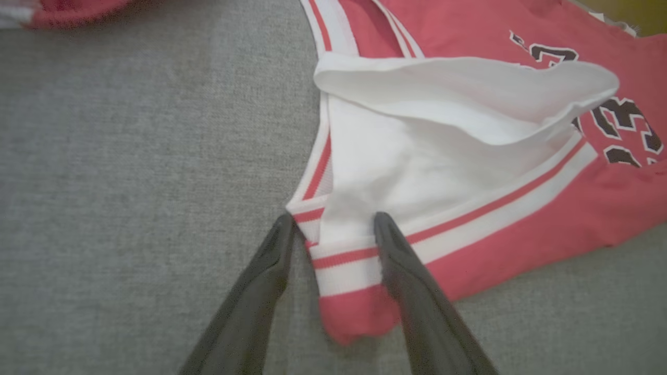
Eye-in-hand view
So is pixel 394,156 further from the camera than 5 cm, would you say? Yes or no? Answer: yes
Which has the larger distance to the camera, pixel 116,196 or pixel 454,101? Answer: Looks like pixel 454,101.
Let me know whether pixel 330,214 is farther from the camera than 15 cm. Yes or no? Answer: no
How distant is pixel 379,78 from pixel 330,214? [cm] Answer: It's about 6.6 cm.
